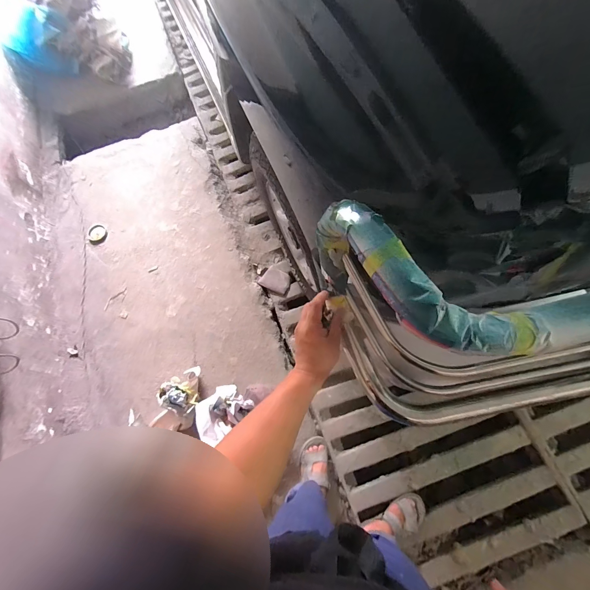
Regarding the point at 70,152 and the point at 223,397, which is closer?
the point at 223,397

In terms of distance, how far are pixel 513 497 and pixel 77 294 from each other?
2.002 metres

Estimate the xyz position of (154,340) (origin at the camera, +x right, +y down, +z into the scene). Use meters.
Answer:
(-0.635, 0.205, 1.309)

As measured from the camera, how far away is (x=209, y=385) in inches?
48.89

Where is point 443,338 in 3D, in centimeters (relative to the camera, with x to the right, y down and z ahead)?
(12.5, 3.7, 25.6)

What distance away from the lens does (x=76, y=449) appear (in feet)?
3.522

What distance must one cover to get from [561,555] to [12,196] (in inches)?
103.81

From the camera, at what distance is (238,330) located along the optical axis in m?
1.315

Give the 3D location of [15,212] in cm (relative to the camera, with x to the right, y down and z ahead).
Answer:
(-128.2, -37.9, 131.1)

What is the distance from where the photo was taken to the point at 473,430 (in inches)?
46.72

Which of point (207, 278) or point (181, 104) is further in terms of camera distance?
point (181, 104)

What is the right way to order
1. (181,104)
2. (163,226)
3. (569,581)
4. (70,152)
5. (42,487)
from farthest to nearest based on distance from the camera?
1. (181,104)
2. (70,152)
3. (163,226)
4. (569,581)
5. (42,487)

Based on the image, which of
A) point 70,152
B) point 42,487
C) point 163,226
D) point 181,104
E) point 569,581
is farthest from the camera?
point 181,104

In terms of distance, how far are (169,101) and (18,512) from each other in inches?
94.06

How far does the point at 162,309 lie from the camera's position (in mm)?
1341

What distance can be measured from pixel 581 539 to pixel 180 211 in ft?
6.982

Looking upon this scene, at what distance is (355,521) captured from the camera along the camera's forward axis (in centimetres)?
108.3

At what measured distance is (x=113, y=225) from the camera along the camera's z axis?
59.31 inches

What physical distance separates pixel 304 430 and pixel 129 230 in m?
1.282

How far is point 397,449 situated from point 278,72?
4.365 ft

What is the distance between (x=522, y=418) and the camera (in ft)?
3.866

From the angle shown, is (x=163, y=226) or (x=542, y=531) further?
(x=163, y=226)

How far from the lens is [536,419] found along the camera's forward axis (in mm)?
1171
